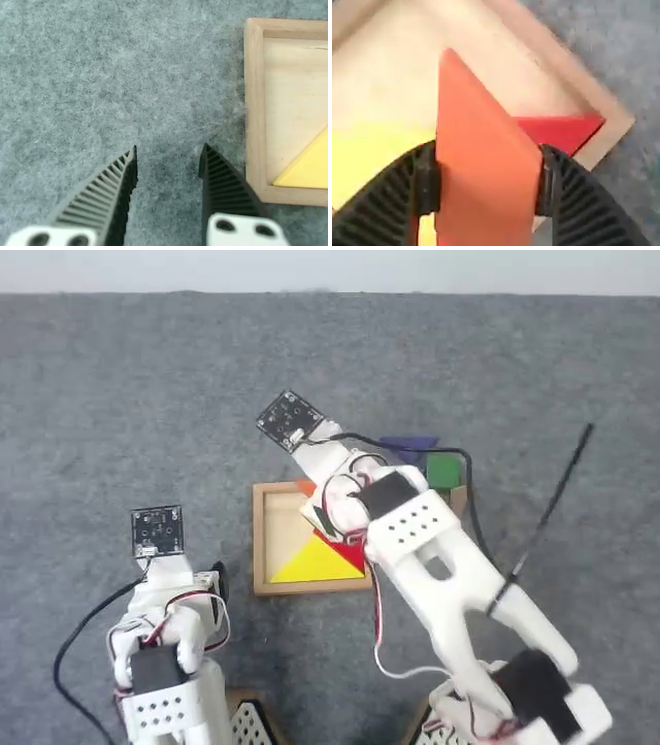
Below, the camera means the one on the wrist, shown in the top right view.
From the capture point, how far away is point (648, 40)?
0.204 metres

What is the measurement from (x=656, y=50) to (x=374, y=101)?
0.125m

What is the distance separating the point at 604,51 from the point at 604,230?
0.120 m

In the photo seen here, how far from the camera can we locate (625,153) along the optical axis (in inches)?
8.13

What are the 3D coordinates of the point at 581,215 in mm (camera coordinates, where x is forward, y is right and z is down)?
(103, 19, 20)

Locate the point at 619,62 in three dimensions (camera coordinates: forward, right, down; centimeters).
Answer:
(20.4, 5.5, -2.7)

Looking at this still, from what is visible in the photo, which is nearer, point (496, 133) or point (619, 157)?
point (496, 133)

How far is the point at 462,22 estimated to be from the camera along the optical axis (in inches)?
7.59

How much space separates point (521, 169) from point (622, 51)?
0.360 feet

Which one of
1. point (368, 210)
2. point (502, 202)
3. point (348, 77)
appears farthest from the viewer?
point (348, 77)

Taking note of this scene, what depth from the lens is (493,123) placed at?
0.112 meters

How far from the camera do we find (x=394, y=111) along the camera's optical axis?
192 millimetres

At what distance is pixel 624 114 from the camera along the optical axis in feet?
0.642

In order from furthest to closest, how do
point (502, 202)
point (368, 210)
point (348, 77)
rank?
point (348, 77), point (502, 202), point (368, 210)

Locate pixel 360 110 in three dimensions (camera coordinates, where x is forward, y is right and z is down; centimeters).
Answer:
(19.1, -5.5, -0.5)

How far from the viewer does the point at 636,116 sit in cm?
20.6

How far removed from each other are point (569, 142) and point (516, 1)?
63mm

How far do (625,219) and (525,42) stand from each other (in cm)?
11.0

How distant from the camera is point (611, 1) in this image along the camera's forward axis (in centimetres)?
20.2

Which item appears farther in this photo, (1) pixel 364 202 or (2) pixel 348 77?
(2) pixel 348 77

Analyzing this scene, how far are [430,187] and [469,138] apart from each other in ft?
0.051

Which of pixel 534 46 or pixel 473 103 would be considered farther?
pixel 534 46

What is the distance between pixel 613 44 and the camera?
7.99 inches
